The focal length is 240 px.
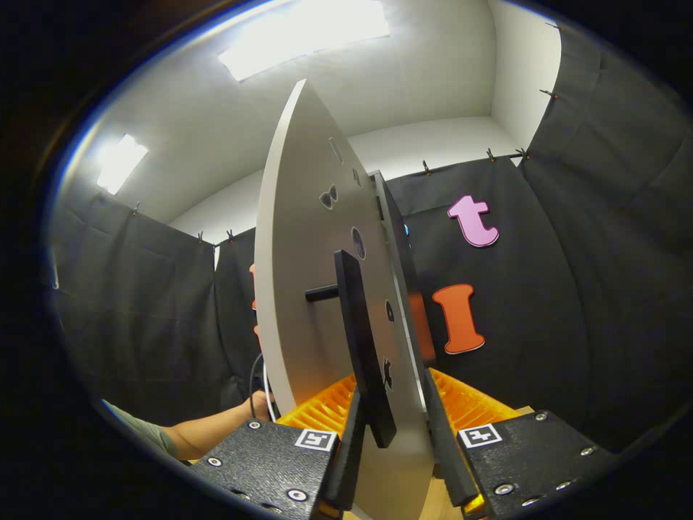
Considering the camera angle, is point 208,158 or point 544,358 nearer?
point 544,358

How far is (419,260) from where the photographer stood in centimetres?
76.9

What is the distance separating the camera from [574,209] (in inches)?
18.28

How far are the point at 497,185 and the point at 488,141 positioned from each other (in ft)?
3.872

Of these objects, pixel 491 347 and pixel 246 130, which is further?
pixel 246 130

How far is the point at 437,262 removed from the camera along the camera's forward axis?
29.04 inches

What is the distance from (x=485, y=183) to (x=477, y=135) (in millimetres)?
1243

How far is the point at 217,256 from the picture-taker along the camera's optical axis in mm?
1511

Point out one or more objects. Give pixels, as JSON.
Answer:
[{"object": "open cabinet door", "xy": [302, 289]}]

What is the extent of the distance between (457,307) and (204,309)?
129.6cm

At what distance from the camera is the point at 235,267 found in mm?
1229

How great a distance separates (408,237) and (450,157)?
120.7 cm

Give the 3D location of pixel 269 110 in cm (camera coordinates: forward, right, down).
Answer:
(156.2, -74.7, -144.6)

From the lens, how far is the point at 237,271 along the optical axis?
3.976ft

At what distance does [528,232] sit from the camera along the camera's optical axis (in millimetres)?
618

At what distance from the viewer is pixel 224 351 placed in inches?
40.53

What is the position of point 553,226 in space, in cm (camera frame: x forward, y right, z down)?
(57.9, 72.1, -14.7)

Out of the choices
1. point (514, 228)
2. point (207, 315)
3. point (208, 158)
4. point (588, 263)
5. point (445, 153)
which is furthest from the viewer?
point (208, 158)
